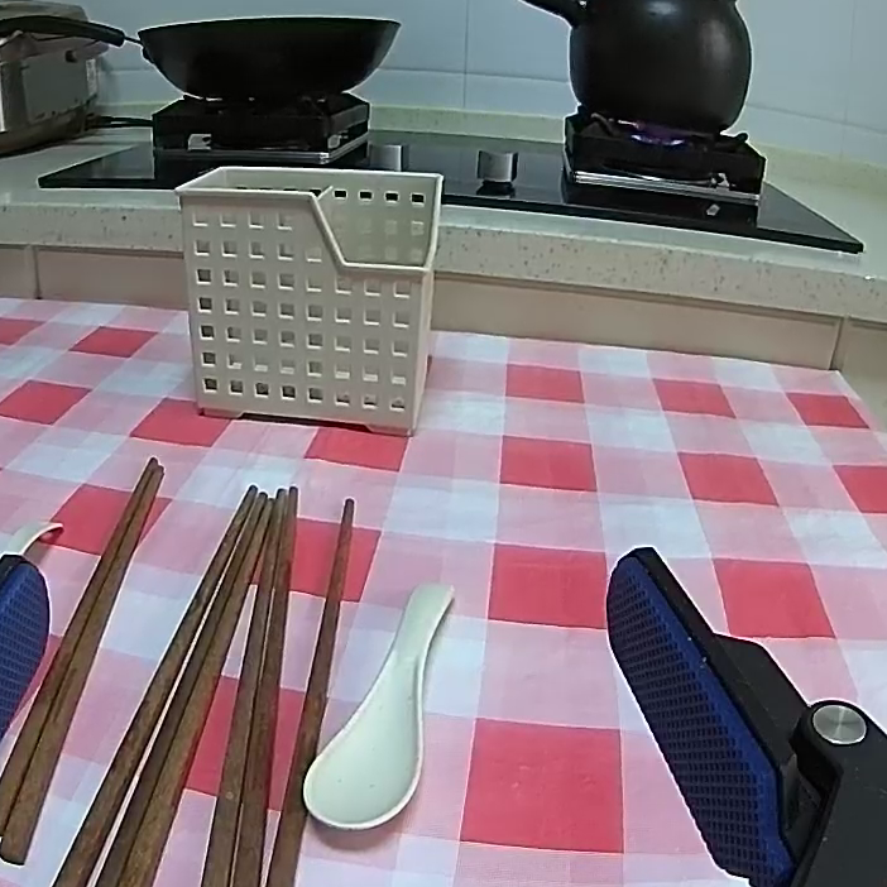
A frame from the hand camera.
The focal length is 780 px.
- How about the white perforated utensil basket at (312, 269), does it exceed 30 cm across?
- Nope.
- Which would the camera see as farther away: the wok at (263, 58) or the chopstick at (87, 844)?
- The wok sits farther back.
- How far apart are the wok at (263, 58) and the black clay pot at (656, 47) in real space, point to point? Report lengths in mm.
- The distance is about 408 mm.
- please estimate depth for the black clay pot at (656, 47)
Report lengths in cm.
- About 69.5 cm.
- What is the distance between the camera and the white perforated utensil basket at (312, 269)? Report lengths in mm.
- Depth: 440 mm.
